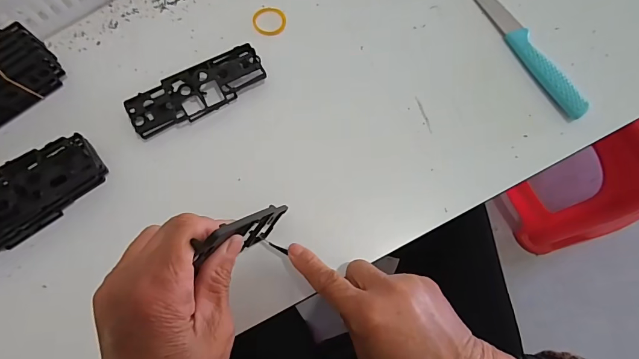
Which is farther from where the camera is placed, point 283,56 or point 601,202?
point 601,202

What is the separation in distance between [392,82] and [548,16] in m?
0.178

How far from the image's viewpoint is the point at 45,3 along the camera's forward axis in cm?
33.3

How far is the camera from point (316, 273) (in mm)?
263

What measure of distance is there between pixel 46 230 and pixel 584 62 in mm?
505

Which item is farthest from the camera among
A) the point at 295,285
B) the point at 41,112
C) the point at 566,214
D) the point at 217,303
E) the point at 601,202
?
the point at 566,214

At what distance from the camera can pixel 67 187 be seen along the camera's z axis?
0.962 feet

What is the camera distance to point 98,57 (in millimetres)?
359

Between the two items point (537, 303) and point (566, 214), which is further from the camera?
point (537, 303)

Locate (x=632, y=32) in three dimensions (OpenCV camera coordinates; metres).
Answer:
(0.312, -0.146, 0.370)

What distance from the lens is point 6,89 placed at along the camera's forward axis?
0.322 meters

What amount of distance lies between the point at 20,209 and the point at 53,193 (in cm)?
2.3

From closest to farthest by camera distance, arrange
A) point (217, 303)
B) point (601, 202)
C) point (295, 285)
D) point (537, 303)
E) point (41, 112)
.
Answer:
point (217, 303) < point (295, 285) < point (41, 112) < point (601, 202) < point (537, 303)

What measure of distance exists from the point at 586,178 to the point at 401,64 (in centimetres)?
107.7

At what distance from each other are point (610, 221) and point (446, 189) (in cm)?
72.4

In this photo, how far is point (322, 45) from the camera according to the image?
36.4cm

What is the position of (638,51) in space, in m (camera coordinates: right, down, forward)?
(0.313, -0.126, 0.364)

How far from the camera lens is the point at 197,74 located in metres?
0.340

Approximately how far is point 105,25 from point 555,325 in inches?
49.58

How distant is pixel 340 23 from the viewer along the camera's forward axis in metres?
0.371

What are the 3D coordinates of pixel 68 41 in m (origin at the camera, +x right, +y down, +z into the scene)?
(-0.237, -0.131, 0.363)

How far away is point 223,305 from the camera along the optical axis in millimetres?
207

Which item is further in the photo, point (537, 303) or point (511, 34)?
point (537, 303)
